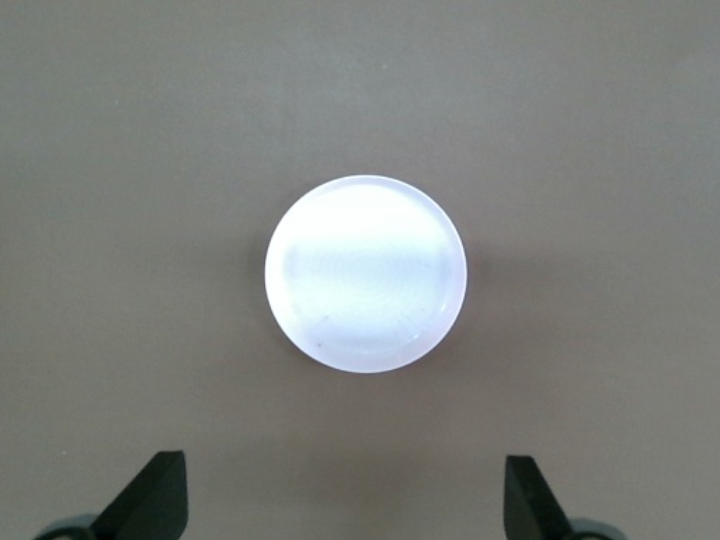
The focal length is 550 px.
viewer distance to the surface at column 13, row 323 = 53 centimeters
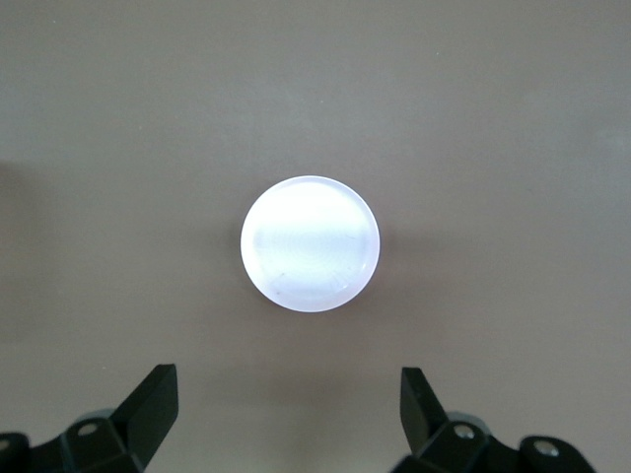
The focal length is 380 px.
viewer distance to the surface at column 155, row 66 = 49 centimeters
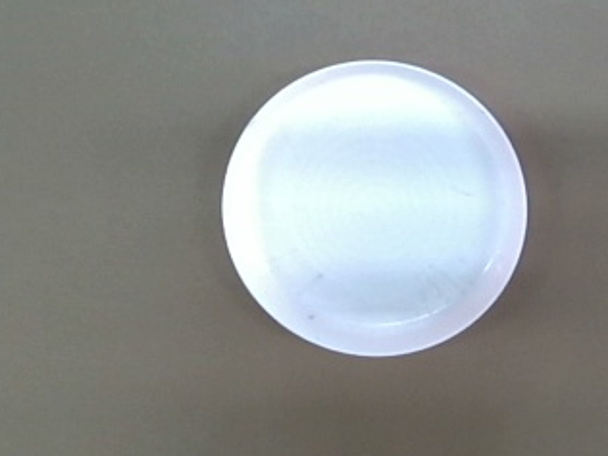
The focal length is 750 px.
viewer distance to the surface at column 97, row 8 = 46 centimeters
